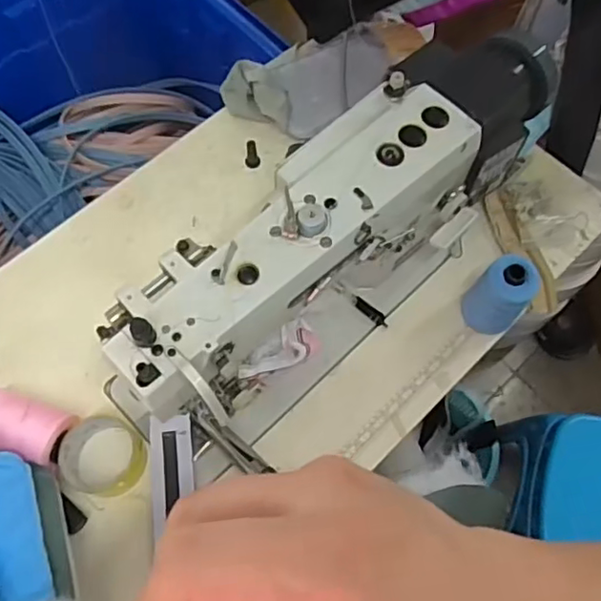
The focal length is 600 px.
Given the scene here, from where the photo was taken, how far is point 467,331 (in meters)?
0.751

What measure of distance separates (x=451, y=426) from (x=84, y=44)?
3.683 ft

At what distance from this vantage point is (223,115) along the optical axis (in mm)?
878

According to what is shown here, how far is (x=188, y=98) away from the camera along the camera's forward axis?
4.533ft

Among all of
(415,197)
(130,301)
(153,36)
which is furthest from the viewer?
(153,36)

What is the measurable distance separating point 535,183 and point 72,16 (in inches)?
39.30

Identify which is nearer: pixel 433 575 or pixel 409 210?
pixel 433 575

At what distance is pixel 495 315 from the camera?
0.709 metres

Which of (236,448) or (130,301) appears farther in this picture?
(236,448)

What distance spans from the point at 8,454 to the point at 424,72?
60.6 cm

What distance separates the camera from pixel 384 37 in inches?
35.20

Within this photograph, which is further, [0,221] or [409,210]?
[0,221]

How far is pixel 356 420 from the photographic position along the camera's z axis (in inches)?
28.51

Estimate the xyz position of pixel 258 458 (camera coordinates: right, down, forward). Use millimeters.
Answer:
(-49, 182, 690)

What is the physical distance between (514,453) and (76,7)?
123.8 cm

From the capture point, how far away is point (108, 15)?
4.219ft

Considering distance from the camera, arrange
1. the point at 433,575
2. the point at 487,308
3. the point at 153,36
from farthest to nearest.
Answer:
the point at 153,36
the point at 487,308
the point at 433,575

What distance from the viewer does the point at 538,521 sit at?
3.167 ft

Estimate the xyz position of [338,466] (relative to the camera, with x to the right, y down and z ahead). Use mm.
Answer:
(13, 55, 200)

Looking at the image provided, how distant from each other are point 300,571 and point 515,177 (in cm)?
76.9

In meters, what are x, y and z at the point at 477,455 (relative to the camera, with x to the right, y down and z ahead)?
(0.342, 0.300, 1.158)

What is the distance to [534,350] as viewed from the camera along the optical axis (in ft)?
4.658

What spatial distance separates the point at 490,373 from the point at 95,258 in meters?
0.966
